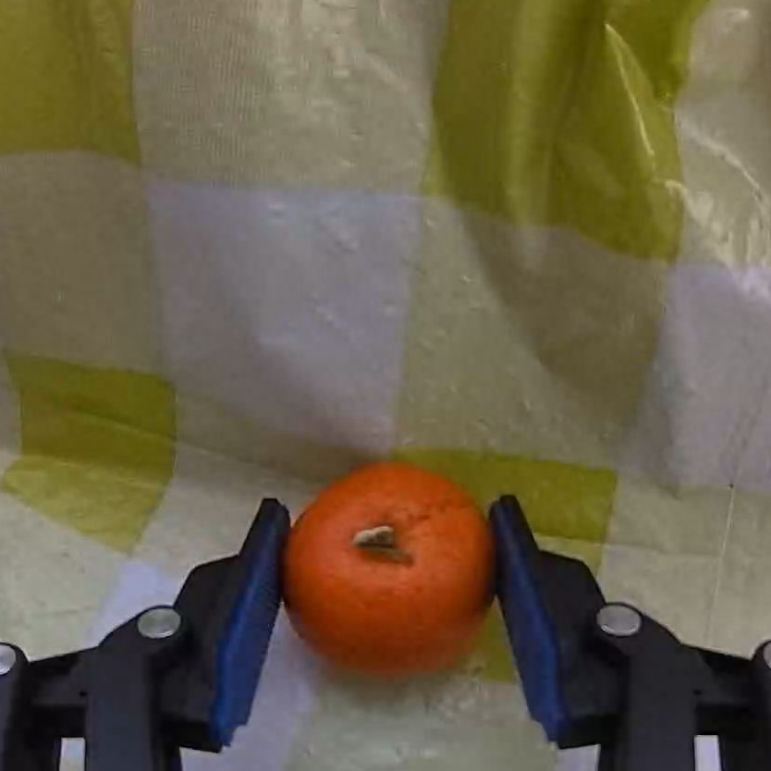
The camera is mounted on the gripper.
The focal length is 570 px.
### Going by the photo, to move the cloth @ [586, 143] to where the small orange @ [385, 585] is, would you go right or left?
left

### Is the small orange @ [385, 585] too wide to be grasped by fingers that can open only to 0.08 meters? Return a boolean.
false

### Determine whether the cloth @ [586, 143] is down or up from the small orange @ [385, 585] in the image.
up

